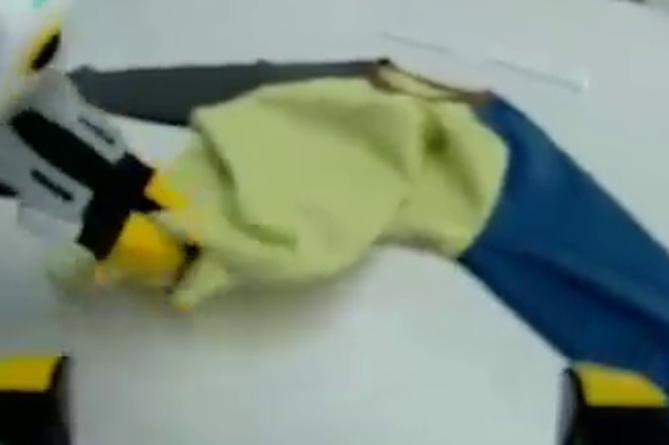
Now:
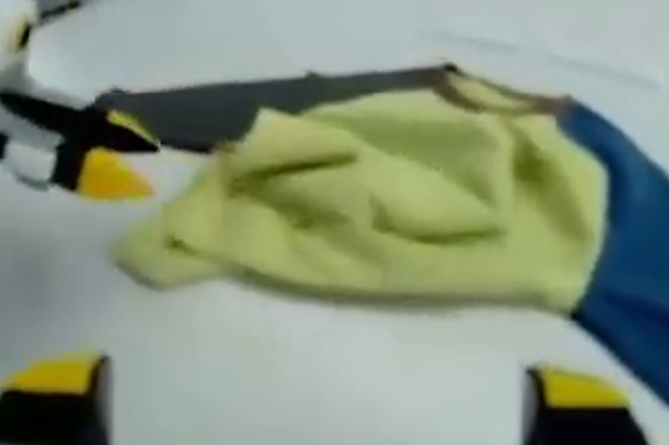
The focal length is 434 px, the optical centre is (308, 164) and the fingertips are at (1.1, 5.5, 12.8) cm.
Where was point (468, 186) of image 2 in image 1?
[383, 157]
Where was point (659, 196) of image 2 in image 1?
[558, 174]
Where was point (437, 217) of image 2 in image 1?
[352, 178]
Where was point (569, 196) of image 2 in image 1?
[468, 166]
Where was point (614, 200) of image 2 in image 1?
[512, 173]
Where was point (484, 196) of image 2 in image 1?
[397, 165]
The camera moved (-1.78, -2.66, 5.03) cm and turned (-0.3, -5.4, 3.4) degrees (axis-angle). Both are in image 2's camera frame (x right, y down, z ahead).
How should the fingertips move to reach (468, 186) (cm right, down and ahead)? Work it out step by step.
Match in image 1: (383, 157)
Lens distortion: too large to triangulate
Estimated depth ≈ 26.5 cm
Right of the camera ≈ 10.3 cm
Down from the camera ≈ 1.4 cm
Offset = (right, down, depth) − fingertips = (10.3, 1.4, 26.5) − (1.1, 5.5, 12.8) = (9.2, -4.1, 13.7) cm
Between the fingers? no
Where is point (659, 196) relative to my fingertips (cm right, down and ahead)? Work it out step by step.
Match in image 1: (558, 174)
Lens distortion: too large to triangulate
Estimated depth ≈ 22.0 cm
Right of the camera ≈ 23.6 cm
Down from the camera ≈ 2.1 cm
Offset = (right, down, depth) − fingertips = (23.6, 2.1, 22.0) − (1.1, 5.5, 12.8) = (22.5, -3.4, 9.2) cm
Between the fingers? no
